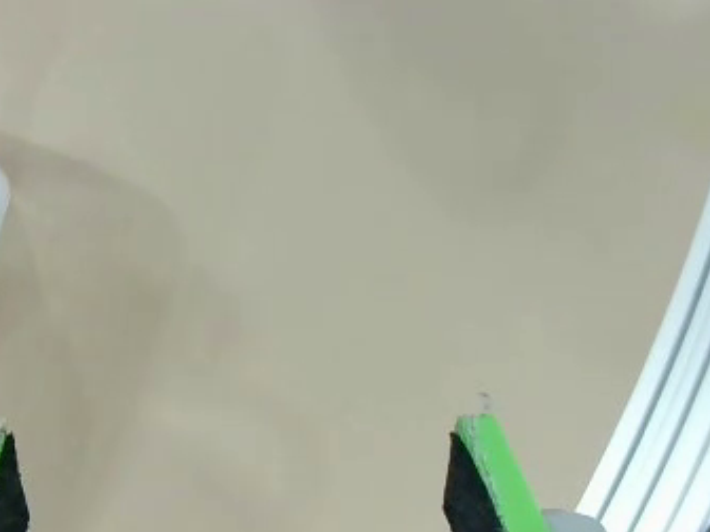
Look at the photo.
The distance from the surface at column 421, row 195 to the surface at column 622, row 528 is 32 cm.
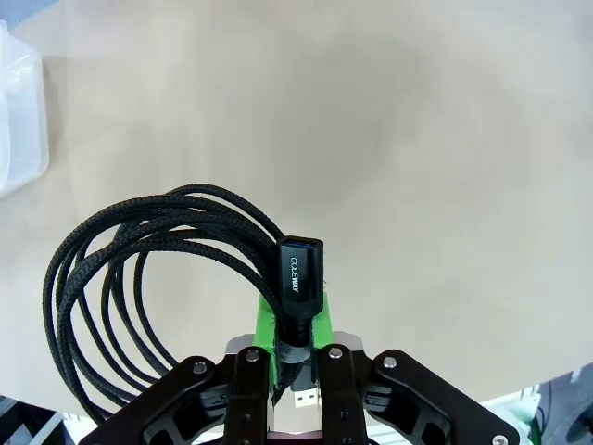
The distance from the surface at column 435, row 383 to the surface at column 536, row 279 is 35 cm.
